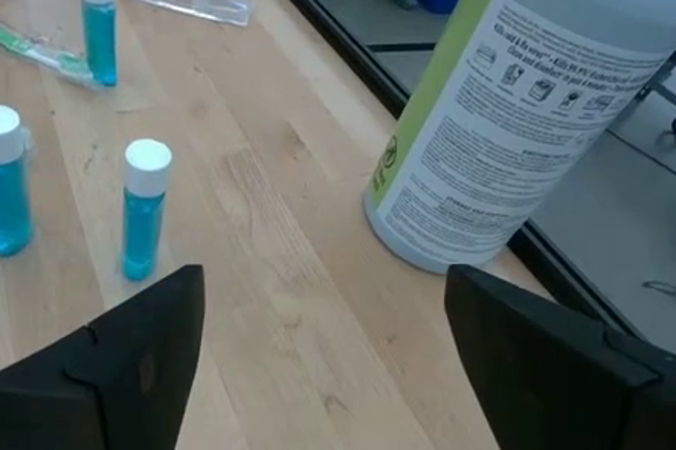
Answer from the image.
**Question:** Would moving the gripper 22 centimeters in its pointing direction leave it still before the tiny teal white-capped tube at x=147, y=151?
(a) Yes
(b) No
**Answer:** (b)

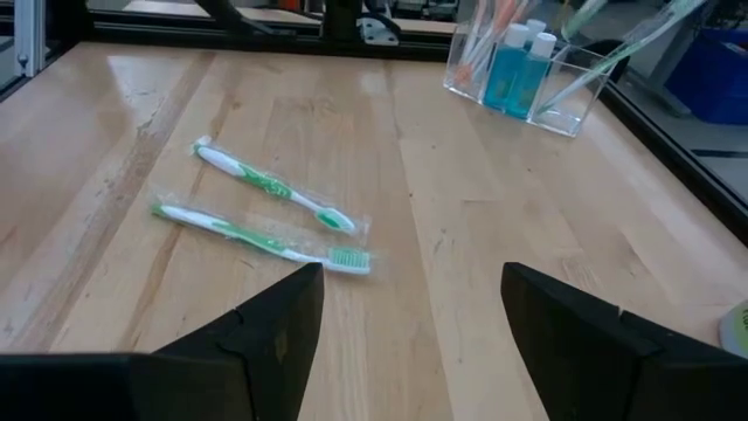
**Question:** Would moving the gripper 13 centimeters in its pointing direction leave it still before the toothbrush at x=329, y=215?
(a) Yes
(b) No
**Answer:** (a)

